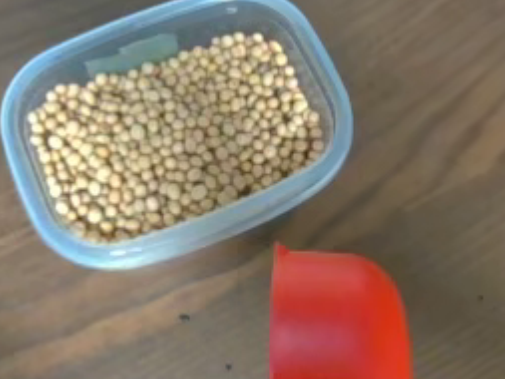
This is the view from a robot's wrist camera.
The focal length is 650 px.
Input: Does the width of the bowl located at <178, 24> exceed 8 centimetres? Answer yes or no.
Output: Yes
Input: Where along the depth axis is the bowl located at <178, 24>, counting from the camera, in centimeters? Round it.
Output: 33
